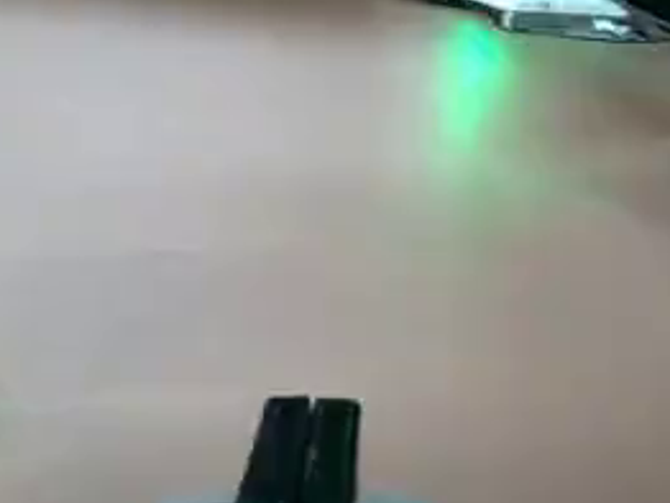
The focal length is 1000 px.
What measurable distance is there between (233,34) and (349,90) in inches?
4.06

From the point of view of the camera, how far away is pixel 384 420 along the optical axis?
0.925 feet

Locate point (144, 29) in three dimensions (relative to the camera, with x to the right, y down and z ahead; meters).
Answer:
(-0.112, -0.131, 0.575)

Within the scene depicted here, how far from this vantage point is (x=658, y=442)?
0.295 meters

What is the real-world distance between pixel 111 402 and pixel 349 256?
0.123 m

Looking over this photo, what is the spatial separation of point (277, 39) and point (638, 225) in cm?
26.9

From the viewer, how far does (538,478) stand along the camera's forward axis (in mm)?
271

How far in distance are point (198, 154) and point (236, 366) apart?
0.512ft

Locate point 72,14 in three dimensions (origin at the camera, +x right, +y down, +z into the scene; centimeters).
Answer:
(-15.6, -14.2, 58.2)

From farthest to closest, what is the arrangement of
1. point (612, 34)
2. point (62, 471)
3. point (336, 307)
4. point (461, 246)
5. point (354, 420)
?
1. point (612, 34)
2. point (461, 246)
3. point (336, 307)
4. point (62, 471)
5. point (354, 420)

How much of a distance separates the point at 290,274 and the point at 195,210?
0.053 meters

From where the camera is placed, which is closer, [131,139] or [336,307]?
[336,307]

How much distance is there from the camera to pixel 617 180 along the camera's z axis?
0.490 m

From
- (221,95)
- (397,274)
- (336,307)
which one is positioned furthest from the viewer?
(221,95)

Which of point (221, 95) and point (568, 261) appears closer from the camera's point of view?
point (568, 261)

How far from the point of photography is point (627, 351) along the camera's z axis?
339 millimetres

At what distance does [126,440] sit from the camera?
0.256 metres

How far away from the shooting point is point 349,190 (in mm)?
420

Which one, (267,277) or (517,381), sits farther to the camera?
(267,277)

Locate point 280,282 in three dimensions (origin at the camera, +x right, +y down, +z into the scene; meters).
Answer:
(-0.018, 0.010, 0.340)

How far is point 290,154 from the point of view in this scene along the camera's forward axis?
1.457ft

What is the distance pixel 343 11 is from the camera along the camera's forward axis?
2.327 ft

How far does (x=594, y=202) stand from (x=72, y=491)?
0.297 meters
